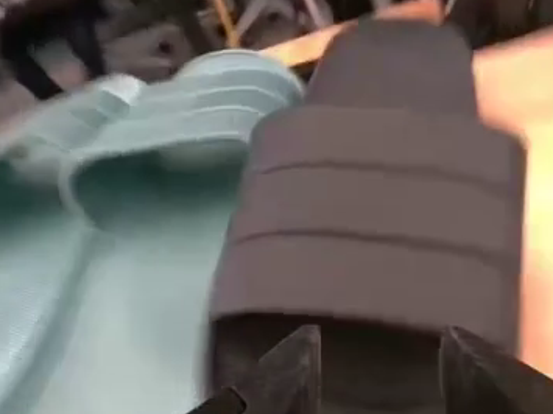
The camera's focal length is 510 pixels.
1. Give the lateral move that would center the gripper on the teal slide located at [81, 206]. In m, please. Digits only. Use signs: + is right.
-0.129
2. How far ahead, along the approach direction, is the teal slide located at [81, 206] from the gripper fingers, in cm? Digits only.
13.0
